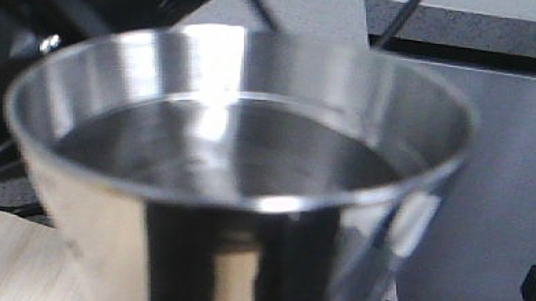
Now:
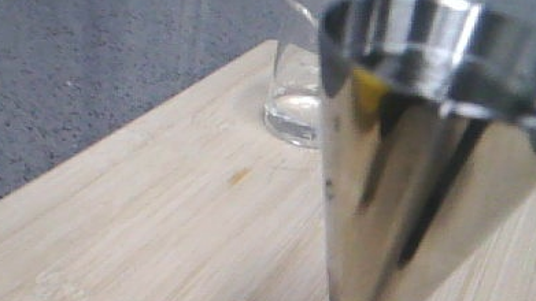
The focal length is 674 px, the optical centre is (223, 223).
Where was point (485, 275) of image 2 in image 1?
out of view
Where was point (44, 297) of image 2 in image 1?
out of view
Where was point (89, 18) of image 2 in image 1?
out of view
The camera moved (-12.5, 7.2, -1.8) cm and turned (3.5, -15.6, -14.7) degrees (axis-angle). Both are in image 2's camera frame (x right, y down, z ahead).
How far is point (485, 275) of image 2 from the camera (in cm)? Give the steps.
In image 1: out of view, so can't triangulate
Estimated depth ≈ 25.4 cm
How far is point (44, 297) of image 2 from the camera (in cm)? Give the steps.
In image 1: out of view, so can't triangulate
Estimated depth ≈ 20.5 cm
